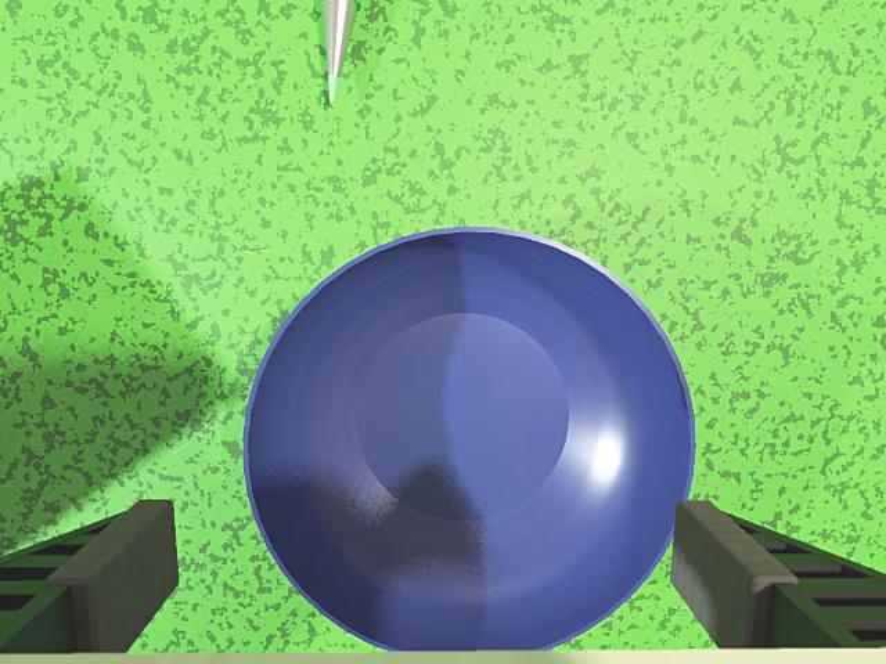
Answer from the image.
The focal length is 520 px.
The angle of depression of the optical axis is 83°.
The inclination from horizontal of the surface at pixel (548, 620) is 82°.
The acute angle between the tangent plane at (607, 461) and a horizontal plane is 40°.
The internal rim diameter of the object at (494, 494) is 5.5 inches.
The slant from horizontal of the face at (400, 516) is 31°.
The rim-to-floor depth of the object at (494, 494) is 1.6 inches.
